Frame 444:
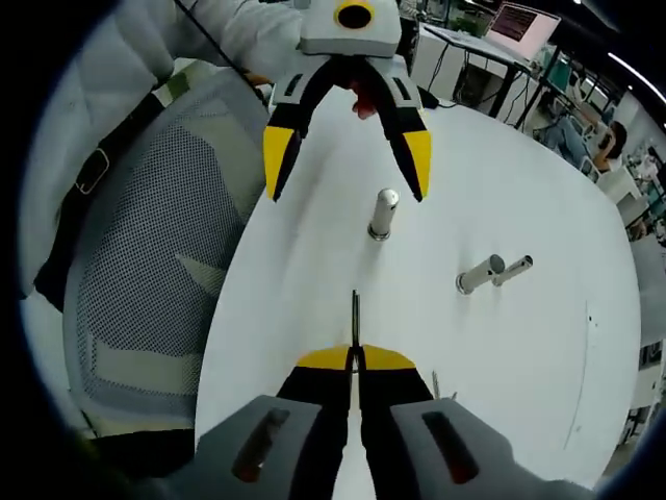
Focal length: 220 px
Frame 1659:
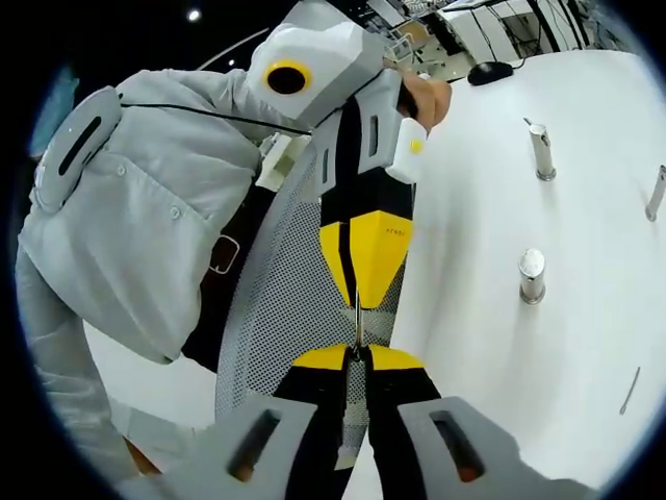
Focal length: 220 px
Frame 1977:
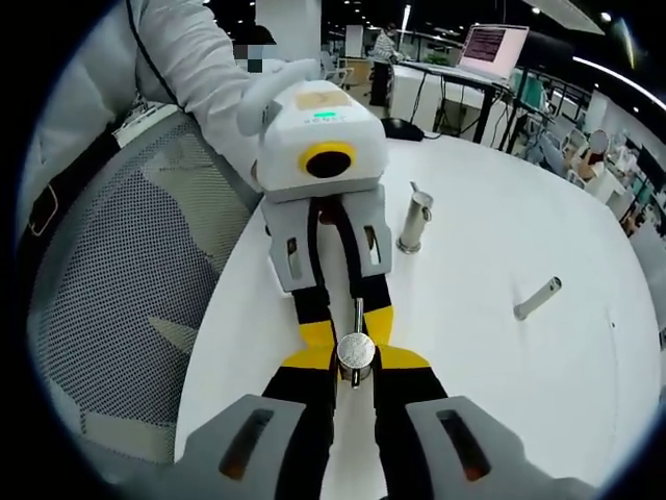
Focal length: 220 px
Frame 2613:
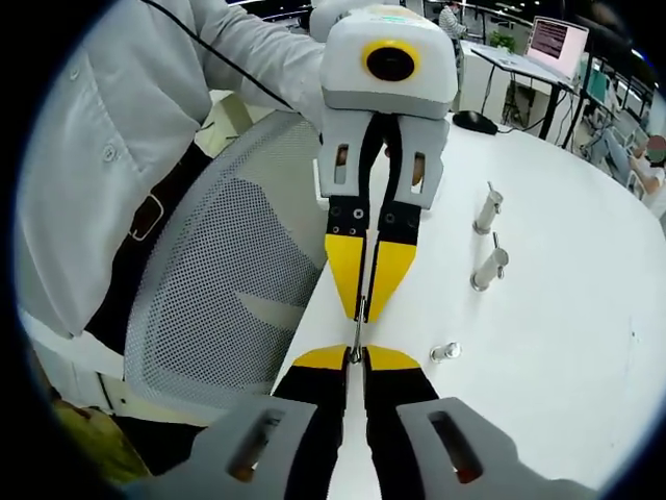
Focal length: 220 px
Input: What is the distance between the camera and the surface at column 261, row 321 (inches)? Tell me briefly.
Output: 9.4 inches from the camera.
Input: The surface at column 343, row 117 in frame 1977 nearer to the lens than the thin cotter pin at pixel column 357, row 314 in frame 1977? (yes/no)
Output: yes
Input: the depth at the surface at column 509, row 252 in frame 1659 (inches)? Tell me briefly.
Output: Somewhere near 6.7 inches.
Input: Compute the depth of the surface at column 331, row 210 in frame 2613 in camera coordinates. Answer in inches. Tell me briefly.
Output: Maybe 4.7 inches.
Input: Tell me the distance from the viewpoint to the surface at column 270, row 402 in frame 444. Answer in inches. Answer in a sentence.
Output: The surface at column 270, row 402 in frame 444 sits about 2.1 inches away.
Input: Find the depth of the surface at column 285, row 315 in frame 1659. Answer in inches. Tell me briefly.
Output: Somewhere near 9.2 inches.
